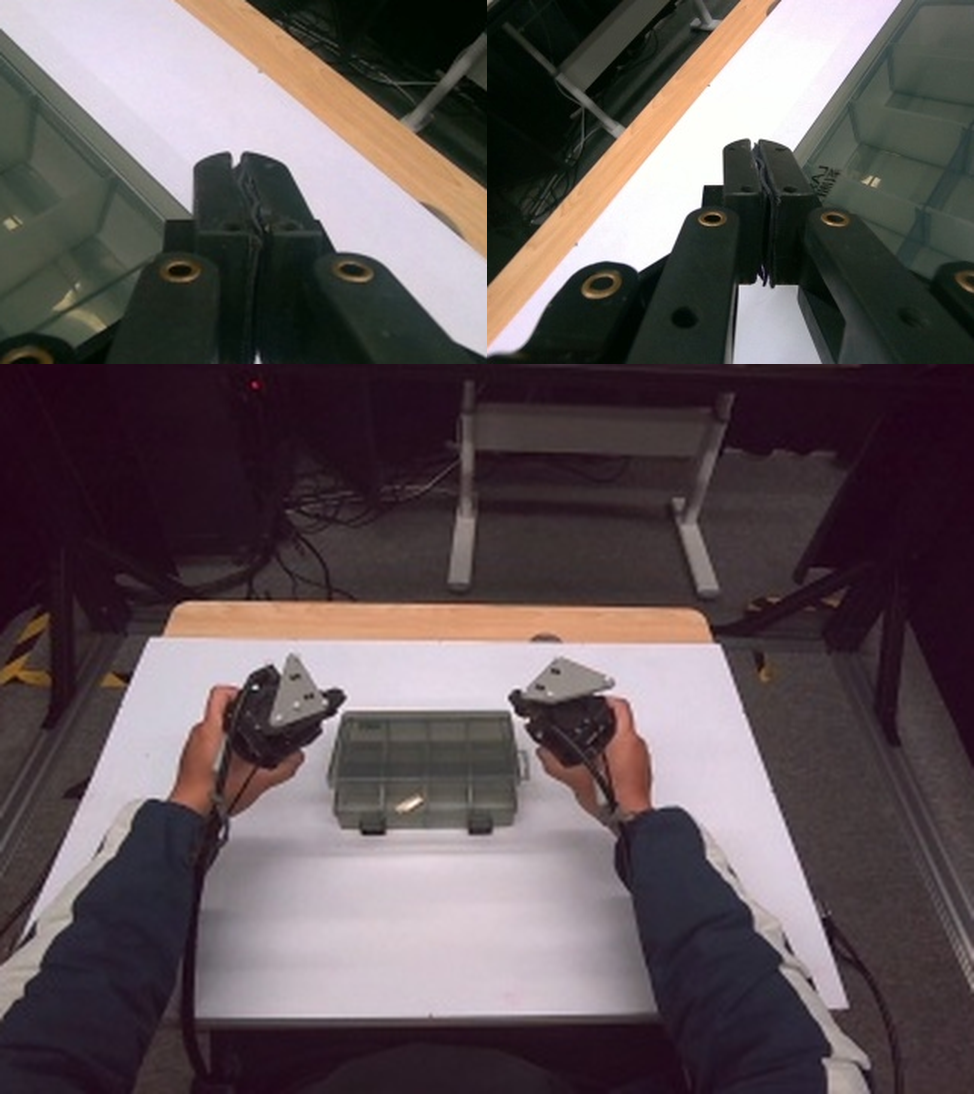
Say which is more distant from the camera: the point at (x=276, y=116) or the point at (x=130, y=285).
The point at (x=276, y=116) is the farther one.
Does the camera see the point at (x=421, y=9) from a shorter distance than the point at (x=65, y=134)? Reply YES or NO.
NO
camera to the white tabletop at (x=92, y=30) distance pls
It's 29.1cm away.
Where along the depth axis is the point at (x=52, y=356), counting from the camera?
Looks like 5.6cm.
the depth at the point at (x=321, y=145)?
Estimated at 30.5cm.
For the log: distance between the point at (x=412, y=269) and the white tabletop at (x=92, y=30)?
That's roughly 23.3cm.
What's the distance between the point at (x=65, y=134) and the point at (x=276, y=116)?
Best guess: 15.4cm.
